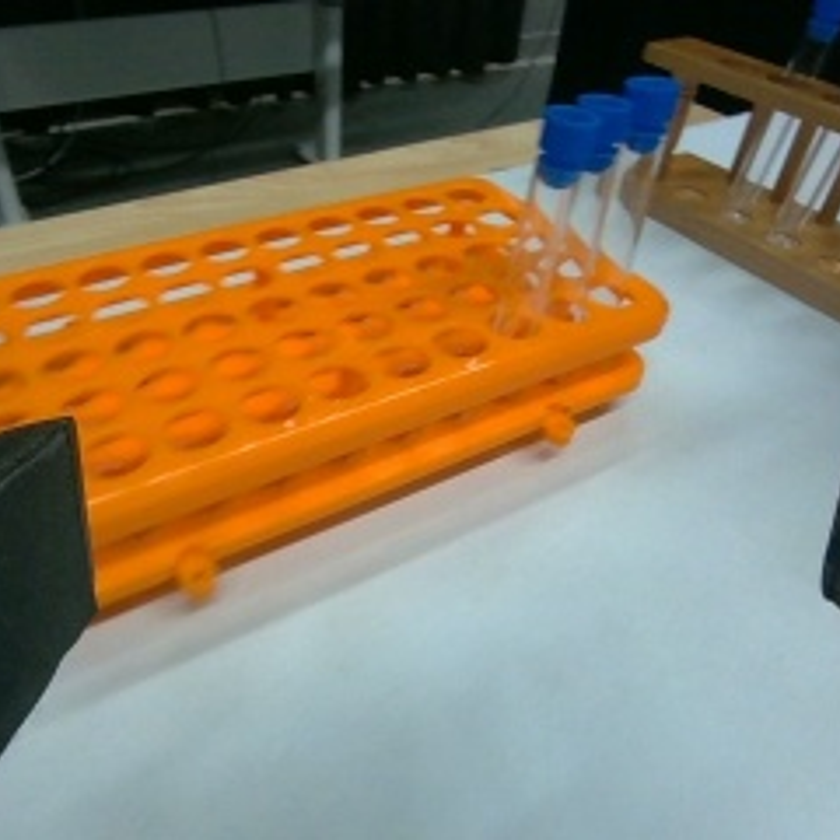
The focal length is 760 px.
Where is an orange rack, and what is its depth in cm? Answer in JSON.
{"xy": [274, 362], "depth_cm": 23.5}
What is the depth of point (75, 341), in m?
0.239
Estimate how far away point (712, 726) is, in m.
0.204
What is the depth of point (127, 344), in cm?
24.1
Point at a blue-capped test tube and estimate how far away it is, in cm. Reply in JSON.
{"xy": [568, 131], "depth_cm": 20.9}
